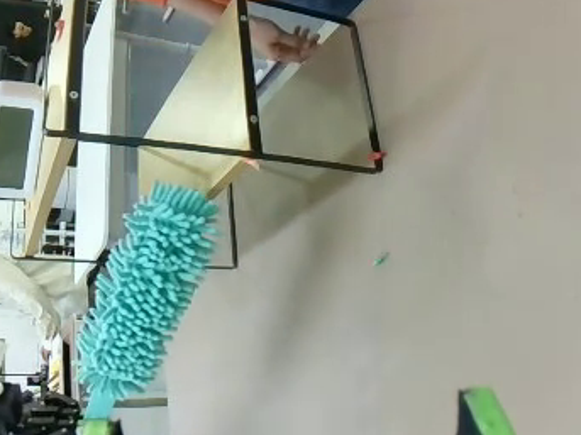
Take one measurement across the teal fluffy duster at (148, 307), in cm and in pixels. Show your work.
Actual size ≈ 10.4 cm
Edge pixels: (97, 285), (178, 321)
Size in the image = √((178 − 97)² + (321 − 285)²) = 89 px
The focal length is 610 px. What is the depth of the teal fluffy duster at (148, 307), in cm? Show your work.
Depth = focal length × actual size ÷ size in the image = 610 × 10.4 ÷ 89 = 71.3 cm
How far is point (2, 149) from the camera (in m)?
0.675
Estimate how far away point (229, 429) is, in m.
0.974
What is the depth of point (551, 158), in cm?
45.5
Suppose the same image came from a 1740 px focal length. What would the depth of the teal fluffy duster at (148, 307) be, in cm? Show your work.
Depth = focal length × actual size ÷ size in the image = 1740 × 10.4 ÷ 89 = 203.3 cm
